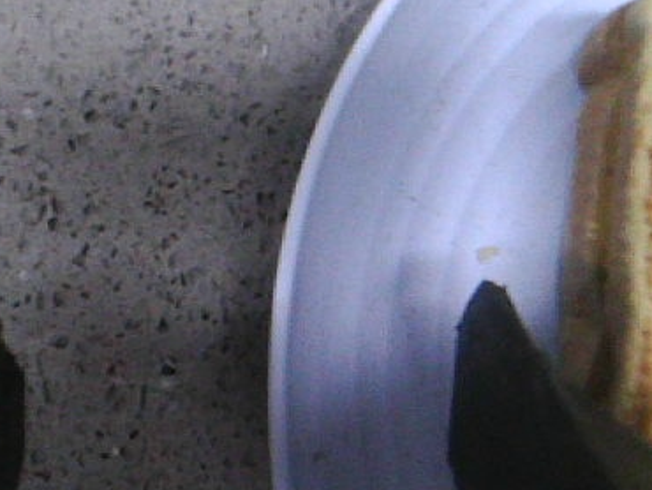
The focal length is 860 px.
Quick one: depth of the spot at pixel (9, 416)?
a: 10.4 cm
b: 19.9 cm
a
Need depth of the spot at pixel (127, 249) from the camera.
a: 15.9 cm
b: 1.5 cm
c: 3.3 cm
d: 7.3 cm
a
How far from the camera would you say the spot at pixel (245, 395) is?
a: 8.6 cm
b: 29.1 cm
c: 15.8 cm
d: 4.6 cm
c
